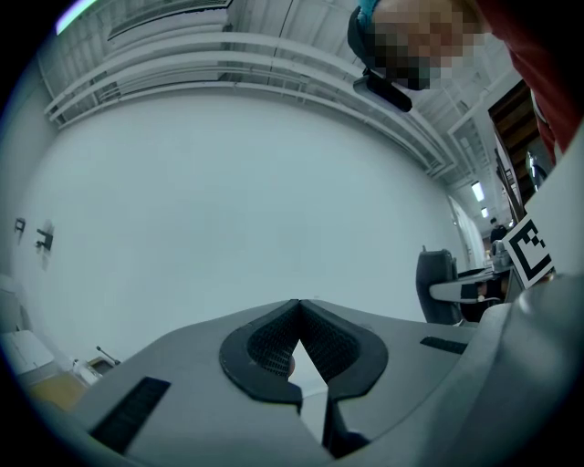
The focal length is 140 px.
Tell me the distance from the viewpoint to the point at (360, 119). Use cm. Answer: 113.3
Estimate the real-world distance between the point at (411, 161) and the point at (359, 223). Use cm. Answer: 174.9
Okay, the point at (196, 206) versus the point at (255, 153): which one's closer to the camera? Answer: point at (196, 206)
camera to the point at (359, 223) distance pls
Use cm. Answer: 71.6
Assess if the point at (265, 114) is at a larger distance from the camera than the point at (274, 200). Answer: yep
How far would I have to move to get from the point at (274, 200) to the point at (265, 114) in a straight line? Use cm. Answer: 79.6
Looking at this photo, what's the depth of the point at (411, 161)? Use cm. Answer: 146.5
